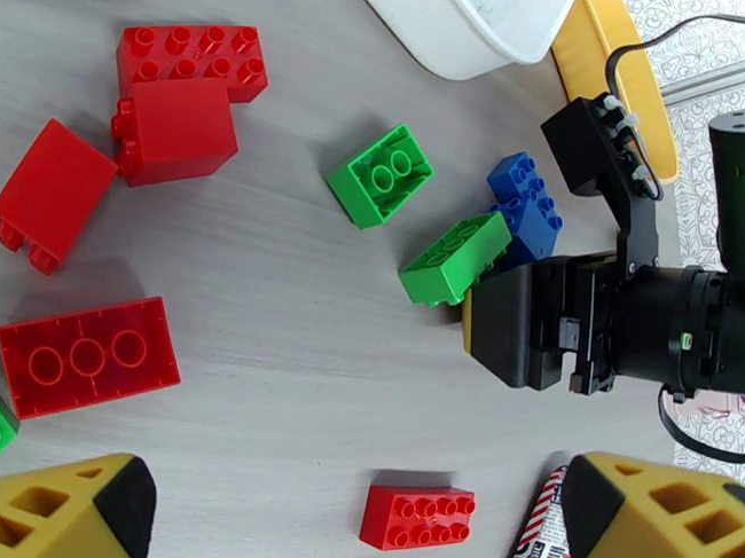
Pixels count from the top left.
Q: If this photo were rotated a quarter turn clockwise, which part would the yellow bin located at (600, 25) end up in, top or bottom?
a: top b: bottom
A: b
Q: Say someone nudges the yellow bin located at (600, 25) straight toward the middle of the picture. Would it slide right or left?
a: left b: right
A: a
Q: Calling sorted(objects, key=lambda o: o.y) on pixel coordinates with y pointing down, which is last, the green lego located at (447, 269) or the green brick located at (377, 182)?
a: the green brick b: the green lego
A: b
